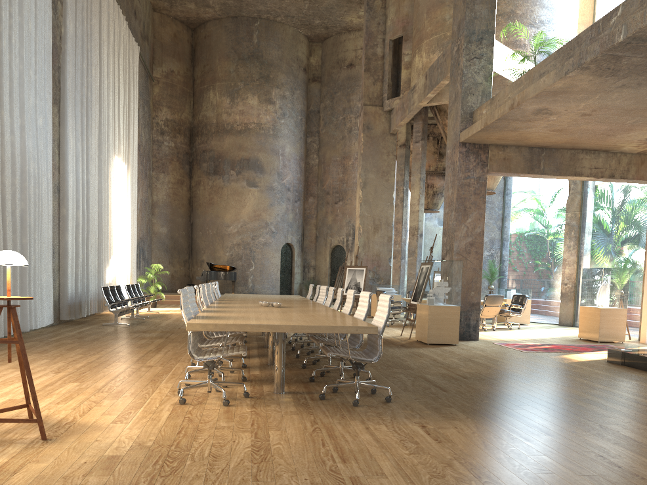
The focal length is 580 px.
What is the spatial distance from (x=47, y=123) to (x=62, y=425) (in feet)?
28.2

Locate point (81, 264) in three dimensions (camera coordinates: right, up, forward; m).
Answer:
(-5.53, -0.52, 13.21)

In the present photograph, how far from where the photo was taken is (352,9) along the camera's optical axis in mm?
23861

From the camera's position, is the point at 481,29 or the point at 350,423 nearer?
the point at 350,423

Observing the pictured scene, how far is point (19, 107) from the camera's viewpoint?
9.97m

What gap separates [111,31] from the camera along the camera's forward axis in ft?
54.3

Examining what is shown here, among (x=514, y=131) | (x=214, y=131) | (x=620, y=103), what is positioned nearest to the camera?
(x=620, y=103)

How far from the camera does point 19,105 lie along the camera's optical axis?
9.97 m

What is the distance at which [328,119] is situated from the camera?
26.2 meters

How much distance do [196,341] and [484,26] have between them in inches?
360

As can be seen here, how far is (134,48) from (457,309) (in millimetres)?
14795

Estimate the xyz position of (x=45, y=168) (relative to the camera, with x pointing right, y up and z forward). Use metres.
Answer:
(-5.21, 1.36, 11.09)

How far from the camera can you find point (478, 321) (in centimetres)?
1140

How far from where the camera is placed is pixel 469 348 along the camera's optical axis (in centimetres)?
1005

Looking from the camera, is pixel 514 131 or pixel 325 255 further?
pixel 325 255

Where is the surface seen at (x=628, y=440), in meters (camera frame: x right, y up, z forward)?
(2.32, -1.50, 4.22)

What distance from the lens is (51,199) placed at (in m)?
11.5

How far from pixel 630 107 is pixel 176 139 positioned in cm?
1938

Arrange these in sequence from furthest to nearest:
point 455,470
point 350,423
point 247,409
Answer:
point 247,409 > point 350,423 > point 455,470

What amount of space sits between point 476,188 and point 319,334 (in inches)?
230

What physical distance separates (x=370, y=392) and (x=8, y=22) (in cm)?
823

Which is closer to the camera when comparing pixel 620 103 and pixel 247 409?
pixel 247 409

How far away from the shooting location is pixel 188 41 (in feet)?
84.9
